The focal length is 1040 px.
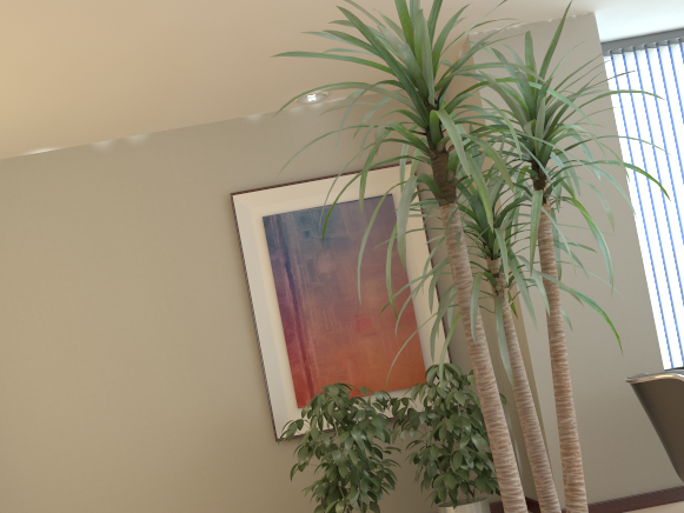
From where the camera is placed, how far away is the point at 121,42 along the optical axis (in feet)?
18.4

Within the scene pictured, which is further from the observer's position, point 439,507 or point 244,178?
point 244,178

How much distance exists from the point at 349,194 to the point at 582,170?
165cm

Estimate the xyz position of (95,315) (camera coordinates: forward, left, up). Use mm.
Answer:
(7122, 1694, -410)

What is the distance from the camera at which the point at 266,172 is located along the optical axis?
7322 millimetres

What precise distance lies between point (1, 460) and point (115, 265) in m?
1.55

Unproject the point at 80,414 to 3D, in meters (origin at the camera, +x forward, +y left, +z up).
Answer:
(7.02, 1.79, -1.08)

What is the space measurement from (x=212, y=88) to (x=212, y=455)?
2440 millimetres

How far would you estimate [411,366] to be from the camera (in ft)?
23.4

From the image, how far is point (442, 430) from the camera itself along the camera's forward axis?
6.17 m

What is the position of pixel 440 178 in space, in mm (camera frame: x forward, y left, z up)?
(2548, -238, 186)

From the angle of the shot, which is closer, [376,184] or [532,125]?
[532,125]

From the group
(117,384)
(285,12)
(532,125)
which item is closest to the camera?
(532,125)

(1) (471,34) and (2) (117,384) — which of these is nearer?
(1) (471,34)

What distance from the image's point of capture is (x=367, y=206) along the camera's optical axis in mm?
7283

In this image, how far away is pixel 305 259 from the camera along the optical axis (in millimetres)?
7207

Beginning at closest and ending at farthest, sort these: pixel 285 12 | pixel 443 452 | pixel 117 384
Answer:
pixel 285 12 < pixel 443 452 < pixel 117 384

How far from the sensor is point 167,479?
698 centimetres

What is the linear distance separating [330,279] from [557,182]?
15.5 feet

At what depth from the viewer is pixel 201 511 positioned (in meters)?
6.96

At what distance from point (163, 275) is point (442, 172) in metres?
4.87

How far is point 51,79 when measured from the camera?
5.92m

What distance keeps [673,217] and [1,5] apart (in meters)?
4.60
